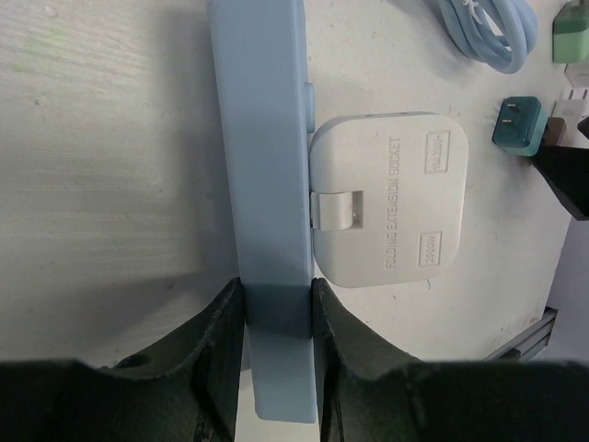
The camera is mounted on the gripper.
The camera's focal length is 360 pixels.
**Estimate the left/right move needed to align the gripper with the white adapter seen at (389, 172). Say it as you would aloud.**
Thirty-seven millimetres right.

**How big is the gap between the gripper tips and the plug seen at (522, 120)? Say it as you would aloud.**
Two hundred sixty-two millimetres.

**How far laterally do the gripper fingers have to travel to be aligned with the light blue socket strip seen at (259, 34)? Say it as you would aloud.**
Three millimetres left.

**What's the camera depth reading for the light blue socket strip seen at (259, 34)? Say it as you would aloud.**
Ninety-eight millimetres.

